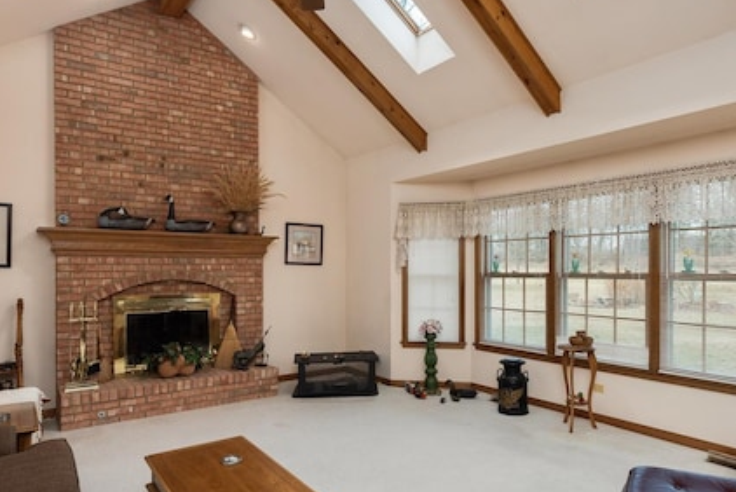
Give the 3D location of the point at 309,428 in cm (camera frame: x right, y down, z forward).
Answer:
(-51, 163, 439)

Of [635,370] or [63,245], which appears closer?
[635,370]

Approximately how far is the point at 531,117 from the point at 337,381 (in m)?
3.35

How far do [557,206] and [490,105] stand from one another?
45.5 inches

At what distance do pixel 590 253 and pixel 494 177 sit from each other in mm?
1439

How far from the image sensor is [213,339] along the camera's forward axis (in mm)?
5818

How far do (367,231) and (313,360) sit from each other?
182 centimetres

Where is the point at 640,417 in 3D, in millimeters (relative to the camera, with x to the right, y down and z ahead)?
(2370, 1489, 4106)

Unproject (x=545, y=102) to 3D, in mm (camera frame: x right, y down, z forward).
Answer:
(1474, -1174, 4225)

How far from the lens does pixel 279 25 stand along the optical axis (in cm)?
537

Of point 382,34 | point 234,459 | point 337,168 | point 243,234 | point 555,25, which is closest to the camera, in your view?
point 234,459

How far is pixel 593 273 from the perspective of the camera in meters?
4.68

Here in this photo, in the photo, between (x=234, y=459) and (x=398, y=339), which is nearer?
(x=234, y=459)

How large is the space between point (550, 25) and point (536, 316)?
277cm

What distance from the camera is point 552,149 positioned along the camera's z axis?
14.5ft

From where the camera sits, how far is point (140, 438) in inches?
165

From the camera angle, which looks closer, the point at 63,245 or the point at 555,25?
the point at 555,25

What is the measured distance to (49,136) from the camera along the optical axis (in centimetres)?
517

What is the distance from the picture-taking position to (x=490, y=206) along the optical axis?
5.60 m

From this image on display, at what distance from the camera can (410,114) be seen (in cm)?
561

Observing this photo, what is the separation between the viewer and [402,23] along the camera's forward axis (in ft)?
16.4

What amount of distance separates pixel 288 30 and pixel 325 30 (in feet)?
1.51

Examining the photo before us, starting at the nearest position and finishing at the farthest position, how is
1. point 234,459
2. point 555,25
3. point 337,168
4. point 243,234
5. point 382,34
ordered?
point 234,459 → point 555,25 → point 382,34 → point 243,234 → point 337,168
